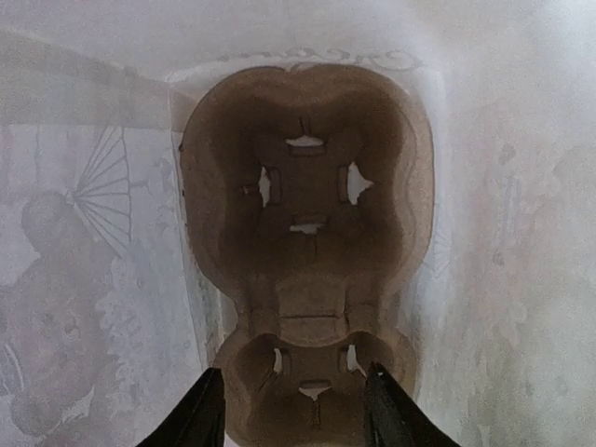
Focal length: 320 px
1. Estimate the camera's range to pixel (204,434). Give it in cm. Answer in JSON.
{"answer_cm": 7.0}
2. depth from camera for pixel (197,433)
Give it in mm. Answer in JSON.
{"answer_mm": 65}
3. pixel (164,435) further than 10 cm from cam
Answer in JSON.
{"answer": false}
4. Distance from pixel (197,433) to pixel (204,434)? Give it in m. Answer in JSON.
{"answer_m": 0.006}
